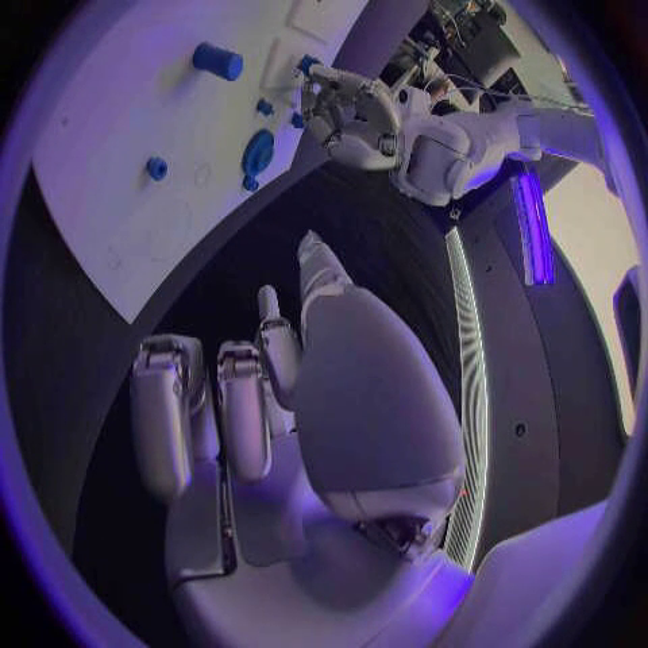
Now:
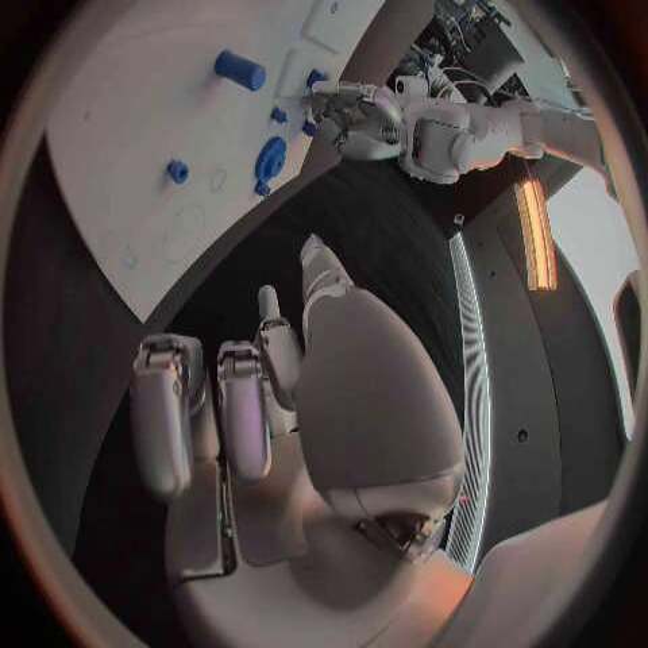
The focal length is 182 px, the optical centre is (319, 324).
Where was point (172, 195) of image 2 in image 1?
[153, 192]
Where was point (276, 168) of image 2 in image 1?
[263, 162]
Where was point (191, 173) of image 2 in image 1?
[169, 169]
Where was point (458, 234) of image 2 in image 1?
[454, 228]
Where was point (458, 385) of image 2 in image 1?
[456, 384]
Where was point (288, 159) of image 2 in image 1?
[276, 153]
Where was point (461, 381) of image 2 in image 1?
[458, 380]
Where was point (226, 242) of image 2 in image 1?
[214, 239]
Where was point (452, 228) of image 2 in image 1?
[448, 223]
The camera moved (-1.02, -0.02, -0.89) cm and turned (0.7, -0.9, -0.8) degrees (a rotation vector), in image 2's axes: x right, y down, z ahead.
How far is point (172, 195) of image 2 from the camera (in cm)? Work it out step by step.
Match in image 1: (153, 192)
Lens distortion: too large to triangulate
Estimated depth ≈ 11.5 cm
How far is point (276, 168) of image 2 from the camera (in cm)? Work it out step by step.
Match in image 1: (263, 162)
Lens distortion: too large to triangulate
Estimated depth ≈ 23.2 cm
